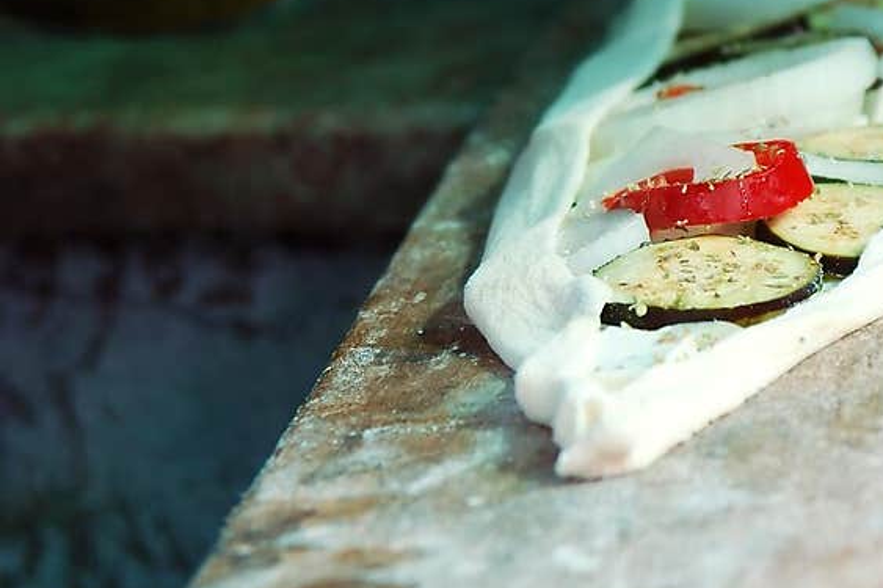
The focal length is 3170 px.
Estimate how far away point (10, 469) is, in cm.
88.5
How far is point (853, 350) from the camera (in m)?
0.685
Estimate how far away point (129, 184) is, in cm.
91.2
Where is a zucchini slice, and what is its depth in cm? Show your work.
Pixel: (708, 279)
Endpoints: (604, 289), (821, 272)
Apparent size = √((821 − 604)² + (289 − 272)²) = 218 px
Real size ≈ 4.9 cm
Depth = focal length × real size / apparent size = 3170 × 4.9 / 218 = 71.3 cm
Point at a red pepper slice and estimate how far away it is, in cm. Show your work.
Pixel: (720, 193)
Endpoints: (607, 209), (810, 176)
Apparent size = √((810 − 607)² + (209 − 176)²) = 206 px
Real size ≈ 4.7 cm
Depth = focal length × real size / apparent size = 3170 × 4.7 / 206 = 72.3 cm
